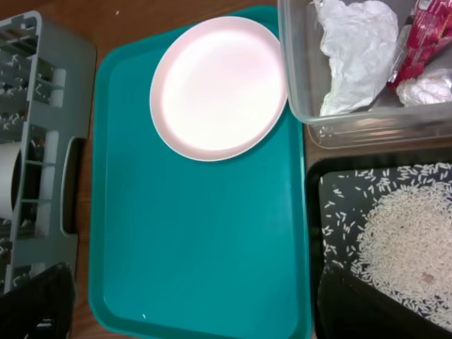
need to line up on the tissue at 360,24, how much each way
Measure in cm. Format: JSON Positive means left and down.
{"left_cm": -16.4, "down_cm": -7.6}
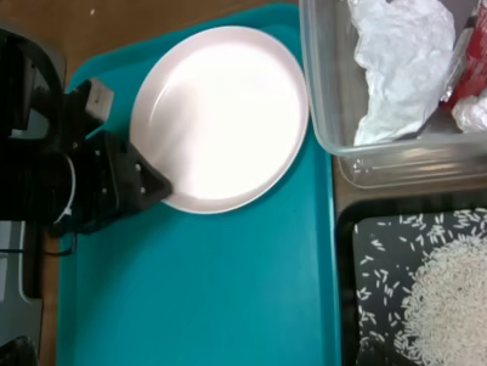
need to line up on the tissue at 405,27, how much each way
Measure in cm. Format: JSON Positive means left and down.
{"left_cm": -16.2, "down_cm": -7.8}
